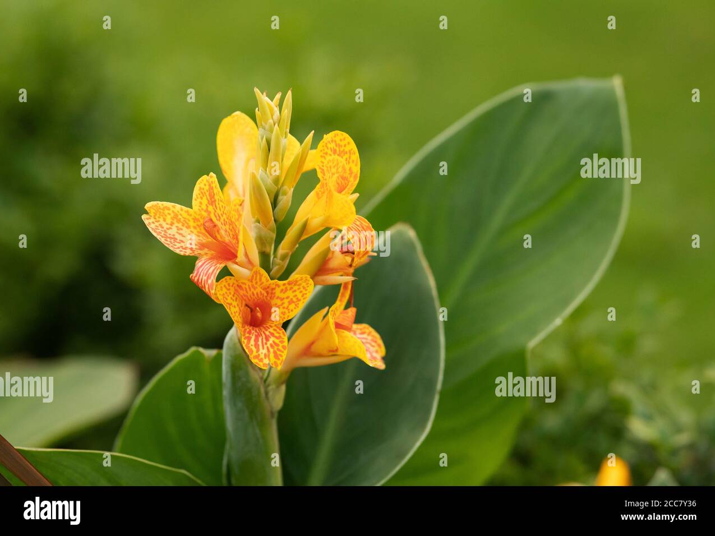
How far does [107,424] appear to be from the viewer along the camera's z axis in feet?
4.08

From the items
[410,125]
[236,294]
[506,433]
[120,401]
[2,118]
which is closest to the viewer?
[236,294]

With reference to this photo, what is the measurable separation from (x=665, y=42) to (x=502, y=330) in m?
2.51

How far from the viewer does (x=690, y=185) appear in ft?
7.79

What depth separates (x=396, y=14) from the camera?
9.92ft

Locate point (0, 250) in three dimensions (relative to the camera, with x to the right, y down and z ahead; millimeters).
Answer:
(-619, -31, 1235)

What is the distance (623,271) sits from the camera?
2200mm

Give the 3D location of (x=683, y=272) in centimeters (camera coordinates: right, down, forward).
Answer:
(99, 1, 217)

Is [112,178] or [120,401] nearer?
[120,401]

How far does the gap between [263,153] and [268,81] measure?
101 centimetres

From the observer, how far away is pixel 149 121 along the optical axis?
4.86 ft

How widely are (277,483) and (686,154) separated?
230 centimetres

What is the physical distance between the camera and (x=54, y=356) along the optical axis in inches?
52.4

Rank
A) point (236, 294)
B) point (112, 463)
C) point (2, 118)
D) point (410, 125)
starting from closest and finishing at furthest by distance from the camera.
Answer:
1. point (236, 294)
2. point (112, 463)
3. point (2, 118)
4. point (410, 125)

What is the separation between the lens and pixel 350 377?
66 centimetres

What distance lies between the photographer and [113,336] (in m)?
1.34

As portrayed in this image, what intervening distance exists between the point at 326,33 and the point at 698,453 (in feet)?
7.91

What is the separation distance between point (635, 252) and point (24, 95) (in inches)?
71.1

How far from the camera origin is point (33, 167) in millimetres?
1240

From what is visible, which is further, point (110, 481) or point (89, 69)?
point (89, 69)

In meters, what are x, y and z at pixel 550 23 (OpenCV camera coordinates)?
(0.80, -1.01, 2.93)

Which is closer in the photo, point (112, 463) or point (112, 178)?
point (112, 463)

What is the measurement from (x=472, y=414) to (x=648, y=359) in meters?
0.64
